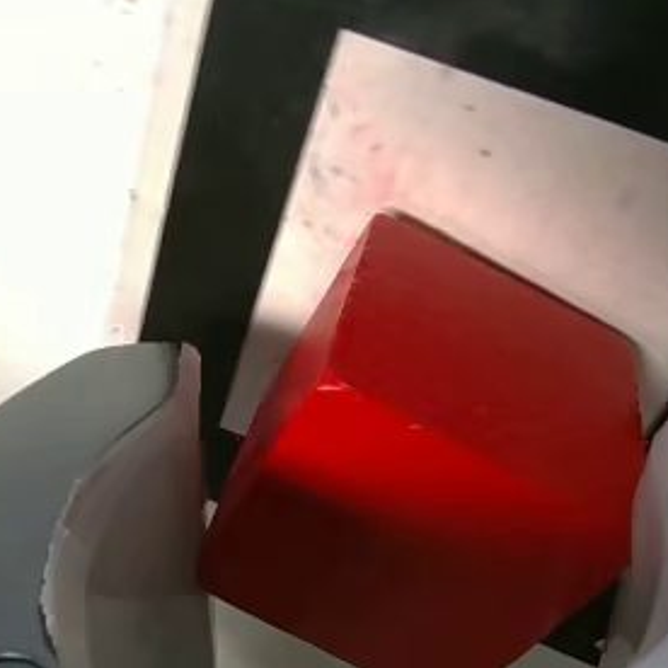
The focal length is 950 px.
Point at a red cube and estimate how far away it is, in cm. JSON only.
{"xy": [424, 507], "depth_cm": 10.4}
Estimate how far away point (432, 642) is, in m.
0.117
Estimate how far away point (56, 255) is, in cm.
15.9
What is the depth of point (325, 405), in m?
0.101
